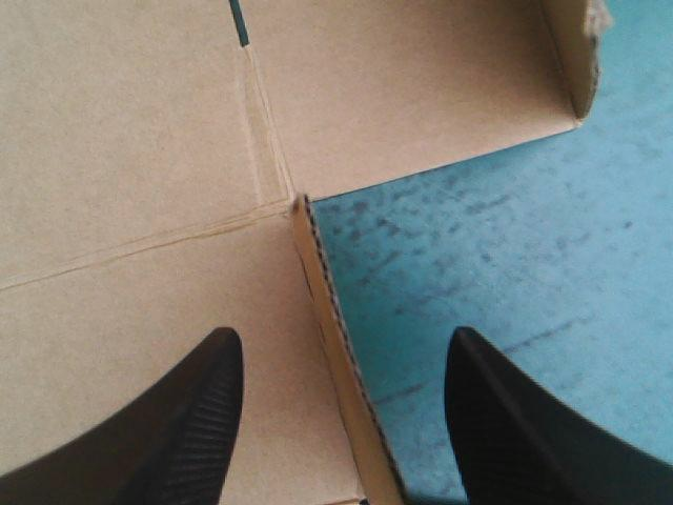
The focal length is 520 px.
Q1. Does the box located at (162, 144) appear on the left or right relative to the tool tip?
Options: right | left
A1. left

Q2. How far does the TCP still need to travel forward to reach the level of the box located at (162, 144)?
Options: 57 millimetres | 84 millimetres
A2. 84 millimetres

